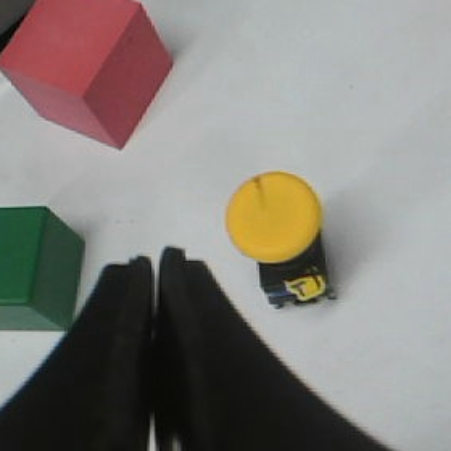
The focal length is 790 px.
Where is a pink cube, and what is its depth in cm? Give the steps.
Position in the image: (89, 62)
Endpoints: (25, 20), (152, 96)
Span in pixels = √((152 - 25)² + (96 - 20)²) = 148 px
True span ≈ 8.0 cm
Distance from the camera = focal length × true span / span in pixels = 790 × 8.0 / 148 = 42.7 cm
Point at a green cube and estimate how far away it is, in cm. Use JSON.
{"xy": [13, 260], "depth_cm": 36.5}
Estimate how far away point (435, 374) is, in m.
0.33
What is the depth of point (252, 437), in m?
0.07
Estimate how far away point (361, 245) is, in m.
0.37
